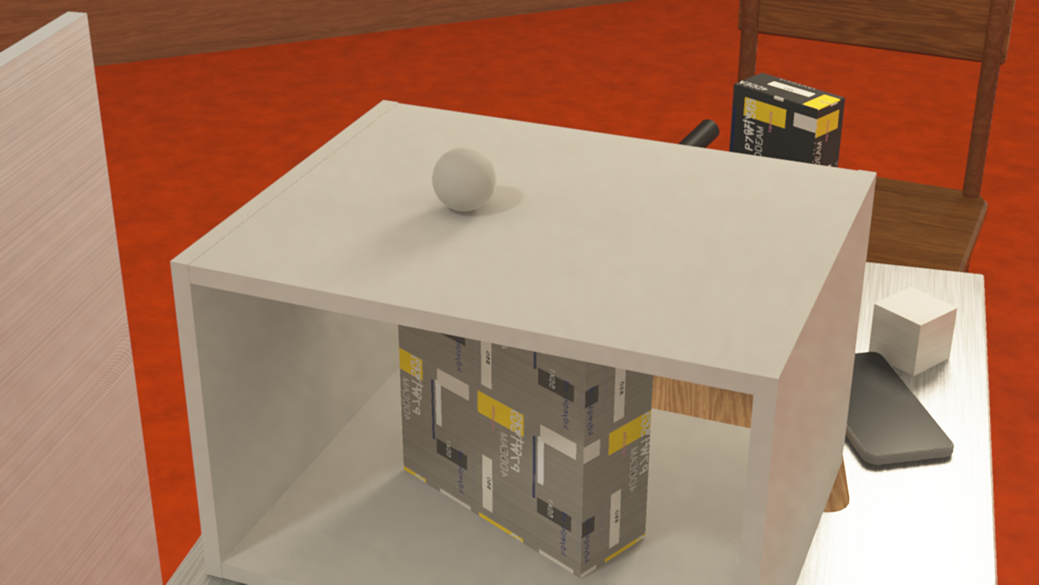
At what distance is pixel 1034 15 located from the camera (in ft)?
15.726

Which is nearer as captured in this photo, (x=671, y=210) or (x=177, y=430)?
(x=671, y=210)

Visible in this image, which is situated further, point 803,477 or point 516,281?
point 803,477

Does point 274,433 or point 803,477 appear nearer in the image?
point 803,477

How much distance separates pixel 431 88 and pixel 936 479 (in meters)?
3.224

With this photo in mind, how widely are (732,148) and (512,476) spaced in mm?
459

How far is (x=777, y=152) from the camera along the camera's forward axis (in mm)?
1305

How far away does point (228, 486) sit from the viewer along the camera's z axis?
0.989 m

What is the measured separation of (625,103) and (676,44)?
0.518 meters

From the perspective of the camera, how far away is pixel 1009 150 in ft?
12.571

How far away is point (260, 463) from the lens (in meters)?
1.025

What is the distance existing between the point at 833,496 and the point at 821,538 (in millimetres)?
51

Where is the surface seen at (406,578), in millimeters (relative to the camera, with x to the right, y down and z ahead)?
(-72, 182, 983)

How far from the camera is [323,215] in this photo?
0.957m

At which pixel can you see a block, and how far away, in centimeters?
(913, 330), 121.7 centimeters

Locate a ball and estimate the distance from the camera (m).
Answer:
(464, 179), 0.938 m

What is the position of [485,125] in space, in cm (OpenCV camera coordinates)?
(-2.4, -11.8, 109.1)

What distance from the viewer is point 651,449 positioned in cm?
111.4

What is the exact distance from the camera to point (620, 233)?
3.070ft
